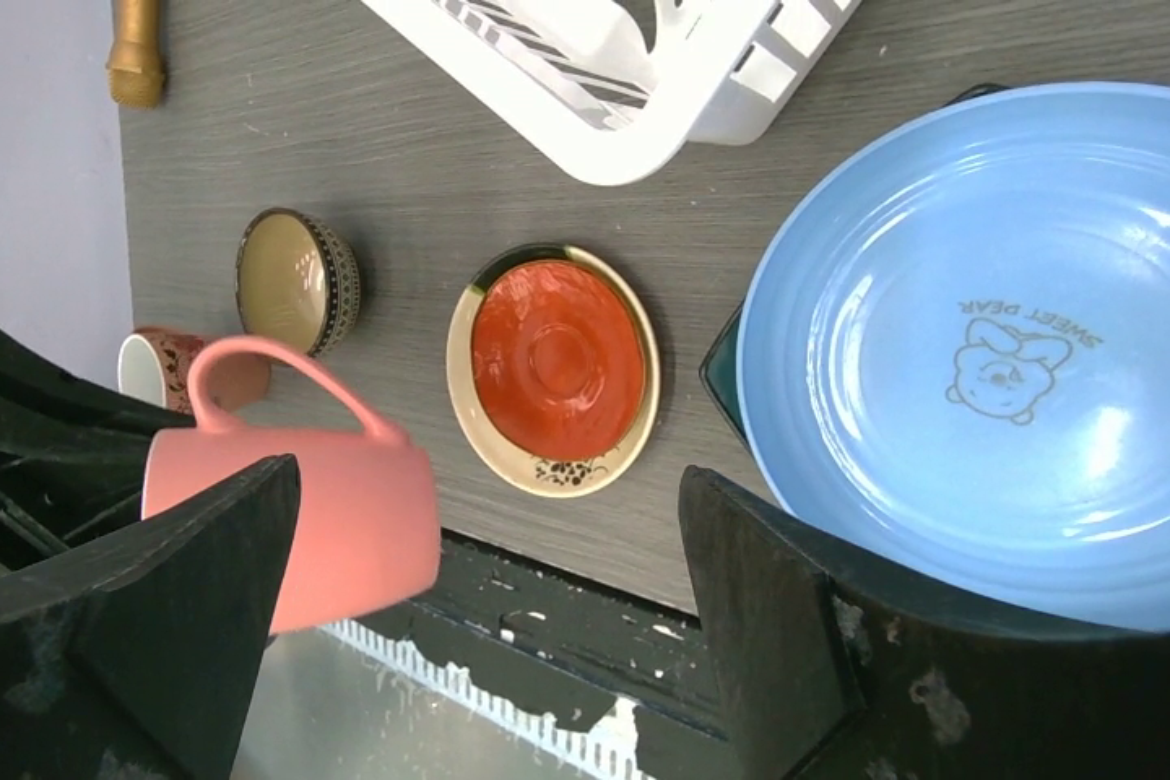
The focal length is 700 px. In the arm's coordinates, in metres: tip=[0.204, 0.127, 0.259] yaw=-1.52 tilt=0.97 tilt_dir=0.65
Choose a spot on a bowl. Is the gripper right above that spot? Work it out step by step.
Bowl: pixel (294, 260)
Where the gripper would land: (795, 381)
Gap right in the image ≈ -0.327 m
Gap up in the image ≈ 0.061 m
Image right, in the arm's axes = (cos(yaw), sin(yaw)) = (cos(-1.52), sin(-1.52)) = (0.051, -0.999)
Image up, in the arm's axes = (-sin(yaw), cos(yaw)) = (0.999, 0.051)
Move = gap right × image right + gap up × image up = -0.327 × (0.051, -0.999) + 0.061 × (0.999, 0.051) = (0.044, 0.330) m
Goal = tip + move = (0.204, 0.127) + (0.044, 0.330) = (0.248, 0.457) m
Length of the move = √(0.044² + 0.330²) = 0.333 m
Lined up (within 0.02 m)? 0.333 ≥ 0.02, so no
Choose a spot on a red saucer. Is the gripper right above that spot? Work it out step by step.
Red saucer: pixel (553, 337)
Where the gripper would land: (795, 381)
Gap right in the image ≈ -0.140 m
Gap up in the image ≈ 0.014 m
Image right, in the arm's axes = (cos(yaw), sin(yaw)) = (cos(-1.52), sin(-1.52)) = (0.051, -0.999)
Image up, in the arm's axes = (-sin(yaw), cos(yaw)) = (0.999, 0.051)
Move = gap right × image right + gap up × image up = -0.140 × (0.051, -0.999) + 0.014 × (0.999, 0.051) = (0.007, 0.141) m
Goal = tip + move = (0.204, 0.127) + (0.007, 0.141) = (0.211, 0.268) m
Length of the move = √(0.007² + 0.141²) = 0.141 m
Lined up (within 0.02 m)? 0.141 ≥ 0.02, so no
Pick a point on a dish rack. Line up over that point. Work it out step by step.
Dish rack: pixel (606, 101)
Where the gripper would land: (795, 381)
Gap right in the image ≈ -0.058 m
Gap up in the image ≈ 0.115 m
Image right, in the arm's axes = (cos(yaw), sin(yaw)) = (cos(-1.52), sin(-1.52)) = (0.051, -0.999)
Image up, in the arm's axes = (-sin(yaw), cos(yaw)) = (0.999, 0.051)
Move = gap right × image right + gap up × image up = -0.058 × (0.051, -0.999) + 0.115 × (0.999, 0.051) = (0.112, 0.064) m
Goal = tip + move = (0.204, 0.127) + (0.112, 0.064) = (0.316, 0.191) m
Length of the move = √(0.112² + 0.064²) = 0.129 m
Lined up already (within 0.02 m)? 0.129 ≥ 0.02, so no
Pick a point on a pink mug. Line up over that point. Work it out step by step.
Pink mug: pixel (366, 543)
Where the gripper would land: (795, 381)
Gap right in the image ≈ -0.099 m
Gap up in the image ≈ -0.053 m
Image right, in the arm's axes = (cos(yaw), sin(yaw)) = (cos(-1.52), sin(-1.52)) = (0.051, -0.999)
Image up, in the arm's axes = (-sin(yaw), cos(yaw)) = (0.999, 0.051)
Move = gap right × image right + gap up × image up = -0.099 × (0.051, -0.999) + (-0.053) × (0.999, 0.051) = (-0.058, 0.096) m
Goal = tip + move = (0.204, 0.127) + (-0.058, 0.096) = (0.146, 0.223) m
Length of the move = √((-0.058)² + 0.096²) = 0.112 m
Lined up already (within 0.02 m)? 0.112 ≥ 0.02, so no
